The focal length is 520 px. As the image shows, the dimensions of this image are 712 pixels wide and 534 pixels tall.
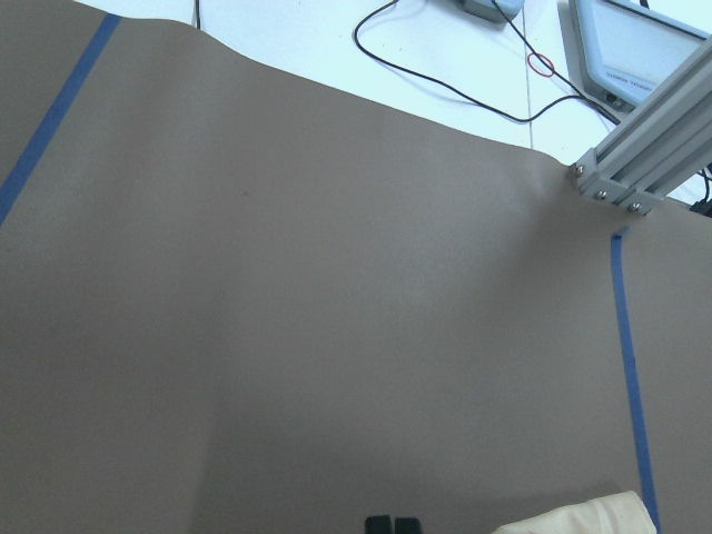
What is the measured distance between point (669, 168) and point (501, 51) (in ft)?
1.177

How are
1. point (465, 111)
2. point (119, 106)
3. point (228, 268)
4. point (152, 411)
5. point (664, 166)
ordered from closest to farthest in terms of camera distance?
point (152, 411), point (228, 268), point (119, 106), point (664, 166), point (465, 111)

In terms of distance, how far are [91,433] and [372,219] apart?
0.202 metres

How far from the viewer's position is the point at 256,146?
34.3 cm

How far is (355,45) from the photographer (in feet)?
1.919

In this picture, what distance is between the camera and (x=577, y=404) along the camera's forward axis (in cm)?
32.6

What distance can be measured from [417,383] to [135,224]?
0.184 metres

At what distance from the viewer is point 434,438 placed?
286 millimetres

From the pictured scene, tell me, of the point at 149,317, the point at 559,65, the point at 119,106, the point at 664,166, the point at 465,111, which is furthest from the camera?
the point at 559,65

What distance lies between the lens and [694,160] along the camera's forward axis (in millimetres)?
373

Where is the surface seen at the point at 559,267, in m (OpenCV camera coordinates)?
(0.147, -0.002, 0.376)

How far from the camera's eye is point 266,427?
10.33 inches

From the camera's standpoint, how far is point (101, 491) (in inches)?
9.00

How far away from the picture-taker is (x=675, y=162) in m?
0.375

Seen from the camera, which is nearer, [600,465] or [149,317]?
[149,317]

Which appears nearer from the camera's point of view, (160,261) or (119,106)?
(160,261)

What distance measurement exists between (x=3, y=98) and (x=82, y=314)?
0.148 metres

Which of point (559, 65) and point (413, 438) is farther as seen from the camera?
point (559, 65)

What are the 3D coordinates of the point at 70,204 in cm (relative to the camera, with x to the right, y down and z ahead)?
(-15.8, -3.6, 28.5)

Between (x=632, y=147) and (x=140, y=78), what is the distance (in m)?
0.343

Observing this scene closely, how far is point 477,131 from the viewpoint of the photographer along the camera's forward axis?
58.3 centimetres

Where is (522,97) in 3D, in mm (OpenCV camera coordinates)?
(204, -213, 638)

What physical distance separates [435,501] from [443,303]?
0.117m
